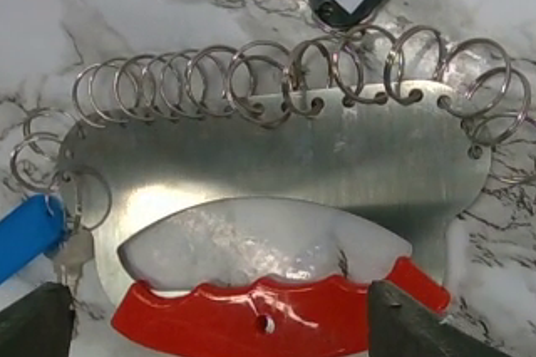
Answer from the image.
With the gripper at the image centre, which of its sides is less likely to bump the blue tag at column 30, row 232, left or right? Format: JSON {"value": "right"}
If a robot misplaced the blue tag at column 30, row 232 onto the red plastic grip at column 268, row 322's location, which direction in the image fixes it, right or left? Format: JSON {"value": "left"}
